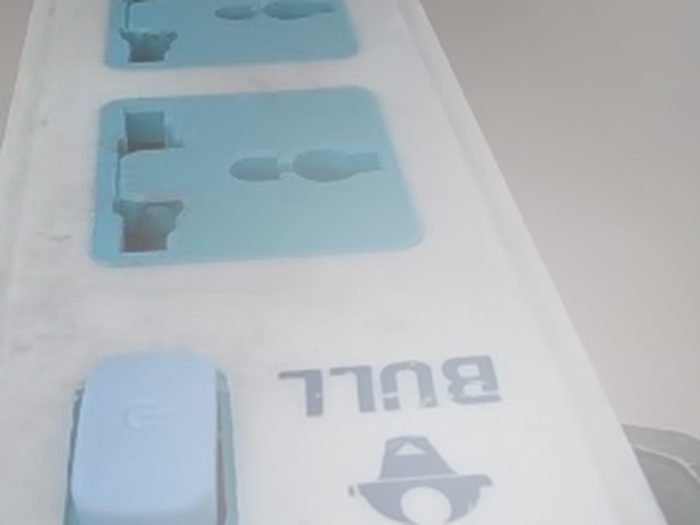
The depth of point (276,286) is 8.9 cm.
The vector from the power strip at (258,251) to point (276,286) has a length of 0.6 cm.
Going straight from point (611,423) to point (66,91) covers 7.5 cm.
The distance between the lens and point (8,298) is 8.6 cm.
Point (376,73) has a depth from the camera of 12.3 cm.
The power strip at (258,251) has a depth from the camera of 9.3 cm.
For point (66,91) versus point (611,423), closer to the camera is point (611,423).
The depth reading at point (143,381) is 7.4 cm.
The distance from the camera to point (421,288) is 8.9 cm.
